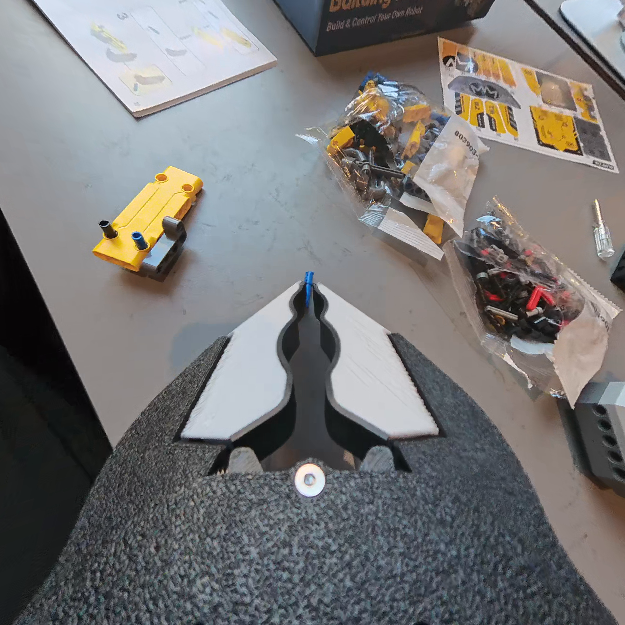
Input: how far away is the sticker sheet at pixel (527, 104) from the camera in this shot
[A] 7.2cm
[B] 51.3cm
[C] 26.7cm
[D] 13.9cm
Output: C
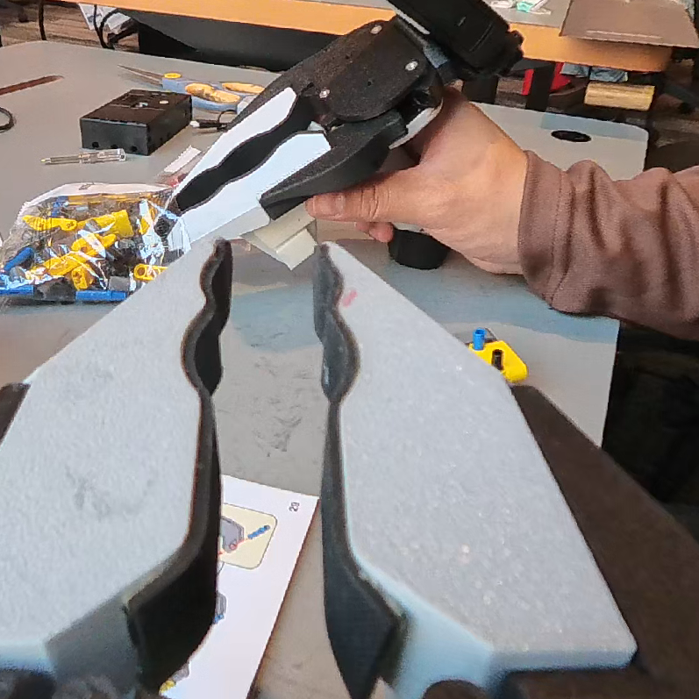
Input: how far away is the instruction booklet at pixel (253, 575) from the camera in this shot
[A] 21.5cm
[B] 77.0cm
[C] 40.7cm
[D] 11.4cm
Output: A
